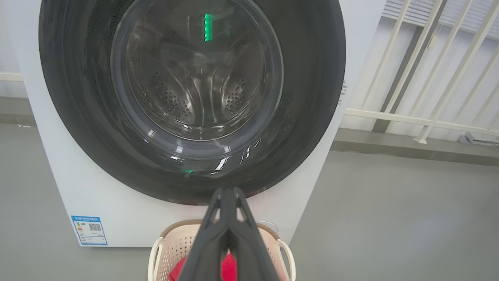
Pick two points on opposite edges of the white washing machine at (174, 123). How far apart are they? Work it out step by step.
Actual size ≈ 57.6 cm
Edge pixels: (37, 123), (339, 123)
Size in the image = 339 − 37 = 302 px
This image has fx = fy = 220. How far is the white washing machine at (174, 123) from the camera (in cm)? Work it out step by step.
Distance = focal length × actual size ÷ size in the image = 220 × 57.6 ÷ 302 = 42.0 cm
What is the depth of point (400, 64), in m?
1.287
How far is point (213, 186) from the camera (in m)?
0.450
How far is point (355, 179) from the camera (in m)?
1.067
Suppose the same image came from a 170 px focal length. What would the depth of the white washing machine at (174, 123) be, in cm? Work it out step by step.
Distance = focal length × actual size ÷ size in the image = 170 × 57.6 ÷ 302 = 32.4 cm
